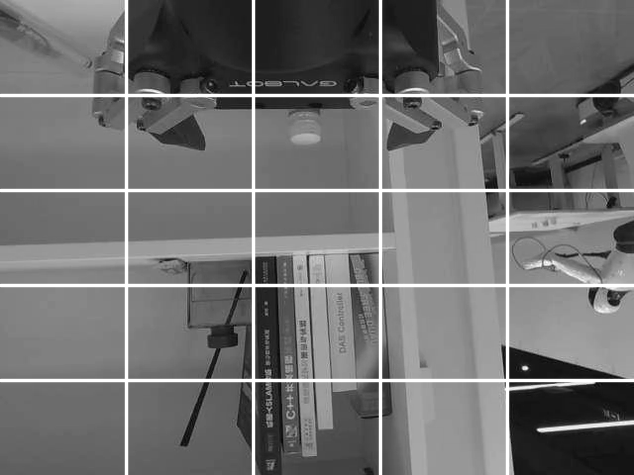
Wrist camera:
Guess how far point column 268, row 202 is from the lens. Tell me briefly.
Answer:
It's about 26.5 inches away.
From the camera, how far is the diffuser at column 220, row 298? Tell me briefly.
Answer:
20.6 inches from the camera.
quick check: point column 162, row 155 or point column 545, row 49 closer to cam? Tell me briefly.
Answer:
point column 162, row 155
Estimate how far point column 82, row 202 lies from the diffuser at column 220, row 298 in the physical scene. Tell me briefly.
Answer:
They're about 12.4 inches apart.
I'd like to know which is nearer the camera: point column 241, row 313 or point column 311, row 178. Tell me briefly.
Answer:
Closer: point column 241, row 313
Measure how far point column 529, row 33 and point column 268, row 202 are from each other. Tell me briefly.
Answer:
The distance is about 70.6 inches.
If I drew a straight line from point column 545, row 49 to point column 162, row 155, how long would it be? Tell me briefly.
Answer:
About 81.5 inches apart.
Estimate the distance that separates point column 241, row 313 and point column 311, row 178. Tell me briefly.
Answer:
They're about 10.9 inches apart.
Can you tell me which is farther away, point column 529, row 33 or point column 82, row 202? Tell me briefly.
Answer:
Point column 529, row 33, I'd say.
